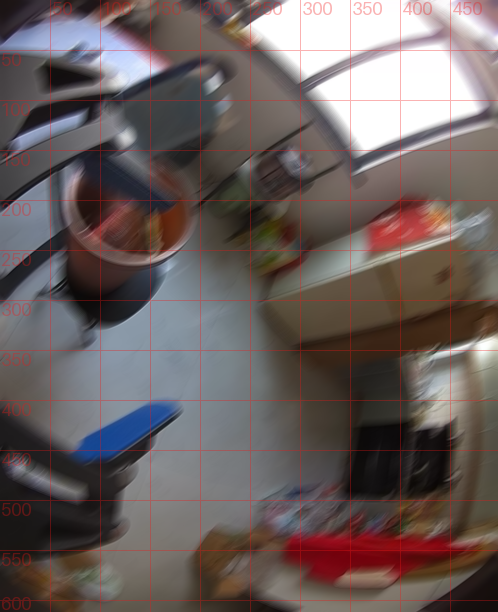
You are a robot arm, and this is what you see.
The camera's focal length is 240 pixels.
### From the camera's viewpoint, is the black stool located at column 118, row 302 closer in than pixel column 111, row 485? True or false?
False.

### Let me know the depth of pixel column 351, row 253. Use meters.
1.31m.

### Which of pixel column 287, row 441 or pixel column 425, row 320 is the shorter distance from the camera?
Pixel column 425, row 320.

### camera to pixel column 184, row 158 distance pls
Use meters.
1.33m.

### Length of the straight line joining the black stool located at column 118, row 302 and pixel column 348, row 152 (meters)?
1.67m.

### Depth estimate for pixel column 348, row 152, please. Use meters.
1.29m.

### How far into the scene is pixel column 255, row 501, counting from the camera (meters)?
1.16m.

